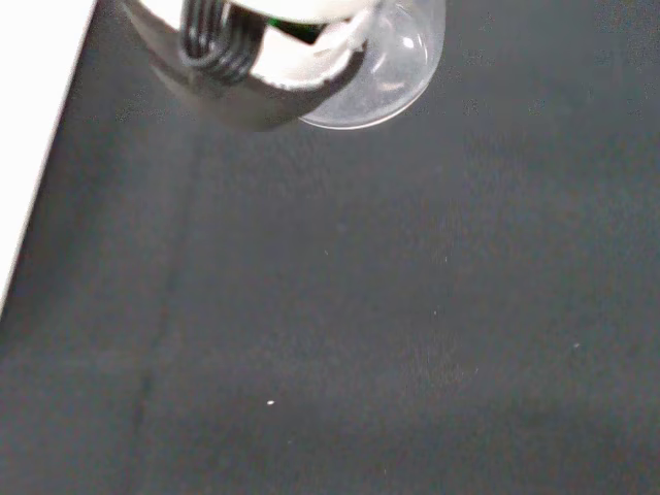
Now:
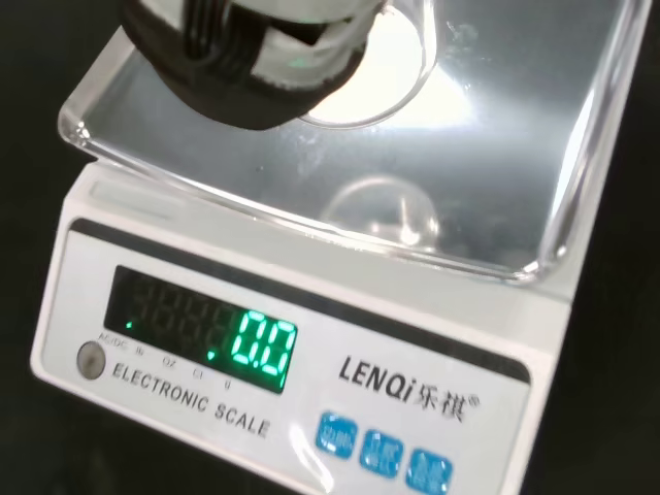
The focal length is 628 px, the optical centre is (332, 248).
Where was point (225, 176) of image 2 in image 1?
out of view
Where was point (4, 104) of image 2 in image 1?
out of view
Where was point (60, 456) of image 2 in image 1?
out of view
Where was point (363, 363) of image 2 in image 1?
out of view
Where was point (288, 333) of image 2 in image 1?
out of view
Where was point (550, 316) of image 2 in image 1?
out of view
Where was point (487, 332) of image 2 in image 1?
out of view
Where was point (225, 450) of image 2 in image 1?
out of view
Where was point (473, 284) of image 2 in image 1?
out of view
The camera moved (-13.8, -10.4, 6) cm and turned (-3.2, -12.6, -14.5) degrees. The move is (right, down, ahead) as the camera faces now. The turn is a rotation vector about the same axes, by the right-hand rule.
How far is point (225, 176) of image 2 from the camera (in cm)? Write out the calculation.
In image 1: out of view, so can't triangulate
Depth ≈ 21.8 cm
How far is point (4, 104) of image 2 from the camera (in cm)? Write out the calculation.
In image 1: out of view, so can't triangulate
Depth ≈ 34.0 cm
